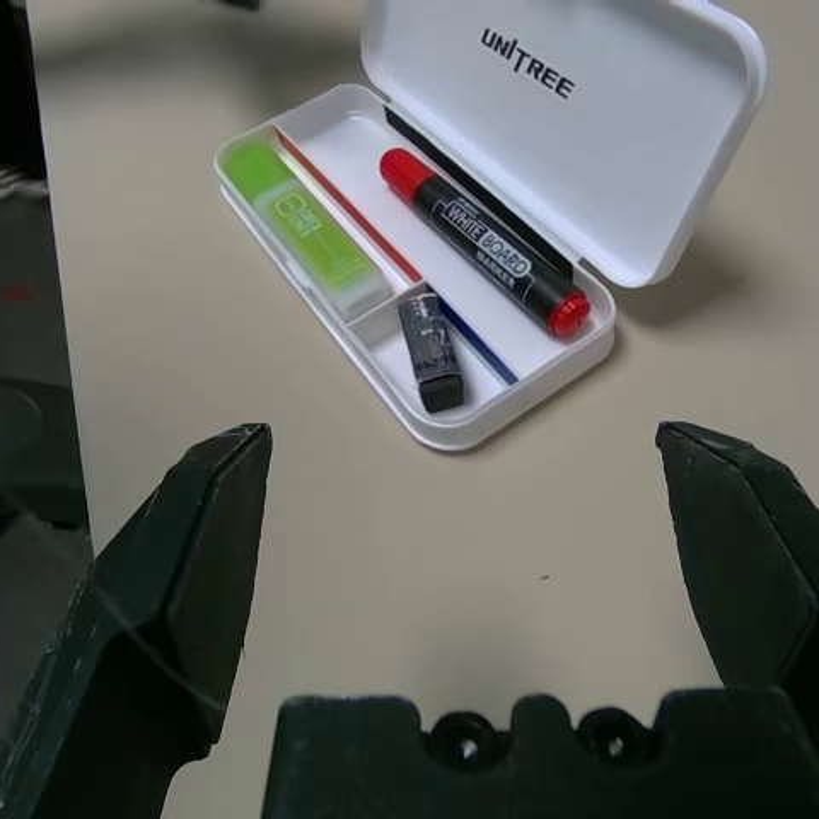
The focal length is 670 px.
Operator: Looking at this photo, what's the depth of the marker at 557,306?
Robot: 9.4 in
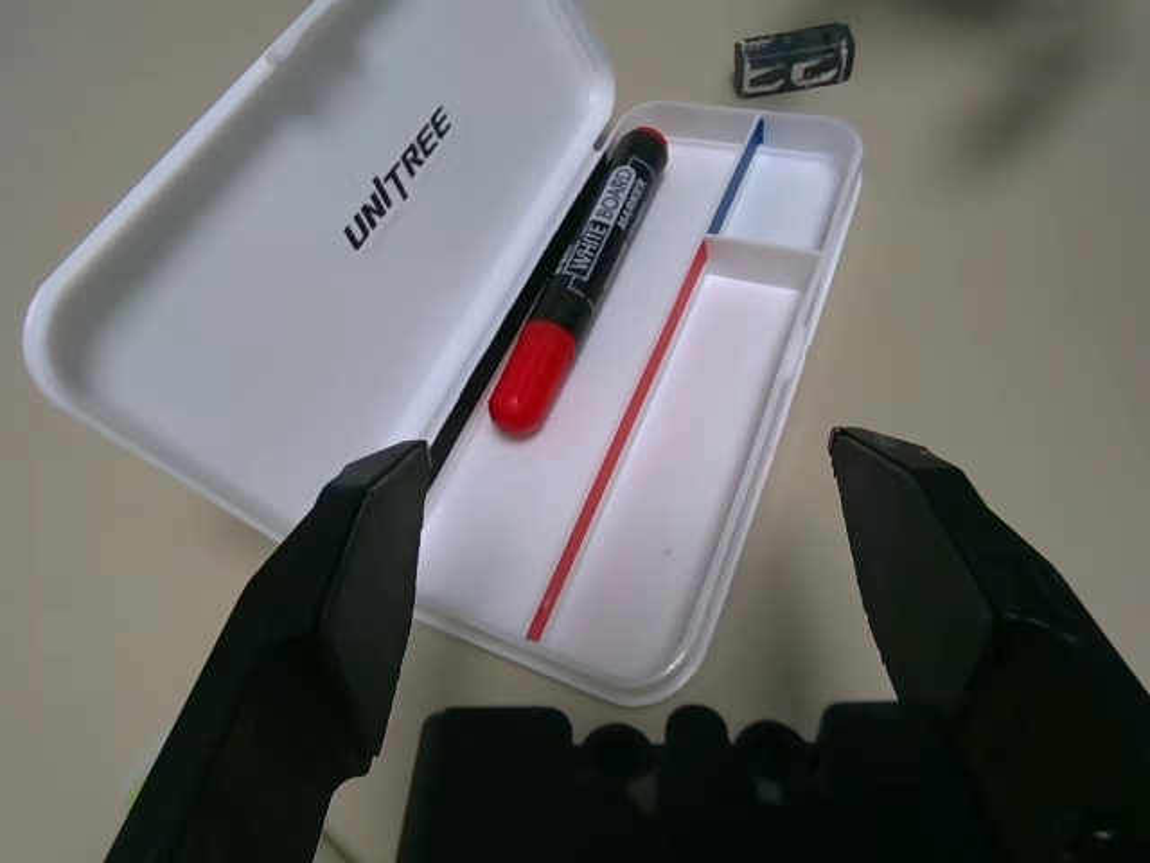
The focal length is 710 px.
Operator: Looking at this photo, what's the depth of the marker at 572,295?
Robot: 8.3 in
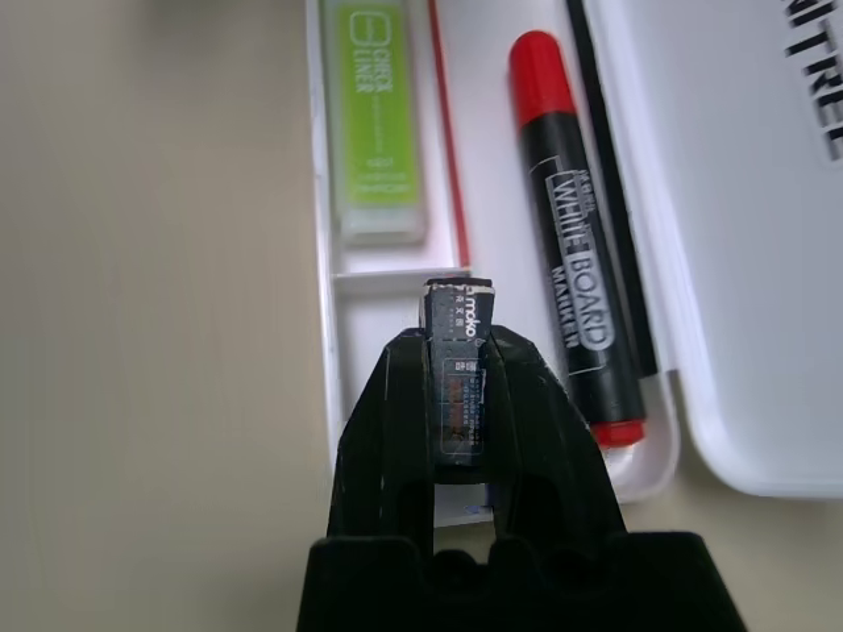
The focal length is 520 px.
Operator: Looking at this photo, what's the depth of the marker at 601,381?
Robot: 5.1 in
